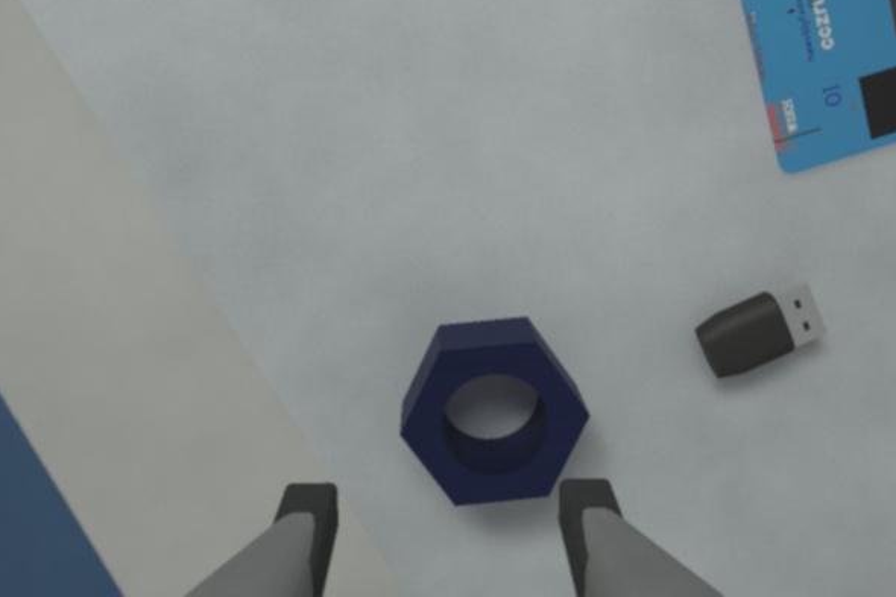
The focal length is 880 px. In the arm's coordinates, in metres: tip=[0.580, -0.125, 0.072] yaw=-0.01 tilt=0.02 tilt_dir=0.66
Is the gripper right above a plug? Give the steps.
Plug: pixel (760, 330)
Spot straight below the gripper: (444, 404)
Offset right in the picture ≈ 0.077 m
Offset up in the picture ≈ 0.014 m
Picture right, in the arm's axes = (cos(yaw), sin(yaw)) = (cos(-0.01), sin(-0.01)) = (1.000, -0.010)
Picture up, in the arm's axes = (-sin(yaw), cos(yaw)) = (0.010, 1.000)
Move = offset right × picture right + offset up × picture up = 0.077 × (1.000, -0.010) + 0.014 × (0.010, 1.000) = (0.077, 0.013) m
New position = tip + move = (0.580, -0.125) + (0.077, 0.013) = (0.657, -0.112) m
Distance to move = √(0.077² + 0.013²) = 0.078 m
Lined up (within 0.02 m)? 0.078 ≥ 0.02, so no
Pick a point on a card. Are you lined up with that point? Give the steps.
Card: pixel (854, 5)
Spot straight below the gripper: (444, 404)
Offset right in the picture ≈ 0.098 m
Offset up in the picture ≈ 0.091 m
Picture right, in the arm's axes = (cos(yaw), sin(yaw)) = (cos(-0.01), sin(-0.01)) = (1.000, -0.010)
Picture up, in the arm's axes = (-sin(yaw), cos(yaw)) = (0.010, 1.000)
Move = offset right × picture right + offset up × picture up = 0.098 × (1.000, -0.010) + 0.091 × (0.010, 1.000) = (0.099, 0.090) m
New position = tip + move = (0.580, -0.125) + (0.099, 0.090) = (0.679, -0.035) m
Distance to move = √(0.099² + 0.090²) = 0.134 m
Lined up (within 0.02 m)? 0.134 ≥ 0.02, so no
